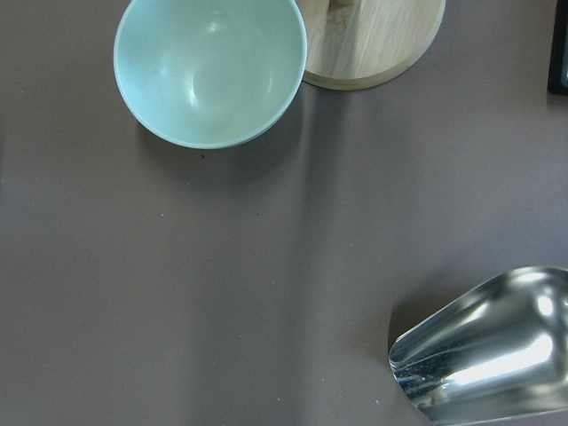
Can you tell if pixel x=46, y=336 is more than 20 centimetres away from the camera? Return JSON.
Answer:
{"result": true}
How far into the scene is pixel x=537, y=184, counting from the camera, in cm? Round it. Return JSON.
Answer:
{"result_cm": 31}
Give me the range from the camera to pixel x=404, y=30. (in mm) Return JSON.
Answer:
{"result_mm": 316}
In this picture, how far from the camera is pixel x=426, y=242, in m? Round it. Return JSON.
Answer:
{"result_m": 0.32}
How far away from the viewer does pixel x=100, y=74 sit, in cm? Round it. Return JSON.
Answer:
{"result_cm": 35}
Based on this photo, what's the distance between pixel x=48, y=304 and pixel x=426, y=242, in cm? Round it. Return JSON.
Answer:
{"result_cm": 31}
